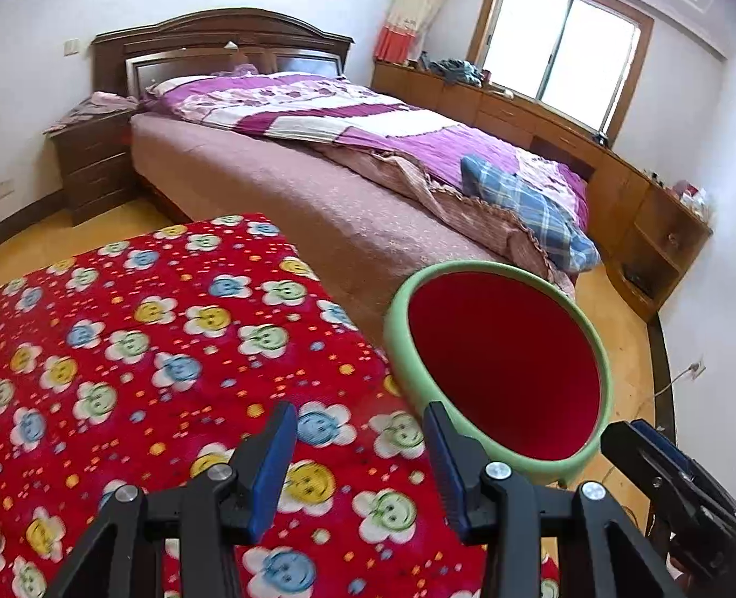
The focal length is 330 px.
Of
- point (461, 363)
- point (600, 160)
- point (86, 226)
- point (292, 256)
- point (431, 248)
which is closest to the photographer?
point (292, 256)

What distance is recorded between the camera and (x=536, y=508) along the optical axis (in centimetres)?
5.8

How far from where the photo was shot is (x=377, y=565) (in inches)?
5.56

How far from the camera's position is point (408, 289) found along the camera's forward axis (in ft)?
0.964

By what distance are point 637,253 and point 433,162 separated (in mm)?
1970

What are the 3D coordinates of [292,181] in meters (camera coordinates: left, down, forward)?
(0.183, -0.289, 0.766)

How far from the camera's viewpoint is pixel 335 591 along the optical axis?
0.126 meters

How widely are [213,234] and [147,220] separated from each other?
1289mm

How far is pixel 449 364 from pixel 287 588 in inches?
13.78

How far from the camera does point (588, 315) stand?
57.97 inches

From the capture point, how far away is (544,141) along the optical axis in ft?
7.367

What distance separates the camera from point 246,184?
0.806 m

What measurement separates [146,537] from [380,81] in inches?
141.87

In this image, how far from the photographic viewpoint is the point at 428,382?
21.8 centimetres

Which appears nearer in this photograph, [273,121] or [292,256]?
[292,256]

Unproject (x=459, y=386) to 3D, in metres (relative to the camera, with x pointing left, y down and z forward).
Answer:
(-0.134, 0.126, 0.458)

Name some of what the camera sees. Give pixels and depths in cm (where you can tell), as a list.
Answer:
- dark nightstand (93, 166)
- blue plaid cloth (524, 204): 60.9 cm
- bed (368, 145): 81.8 cm

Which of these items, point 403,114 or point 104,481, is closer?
point 104,481
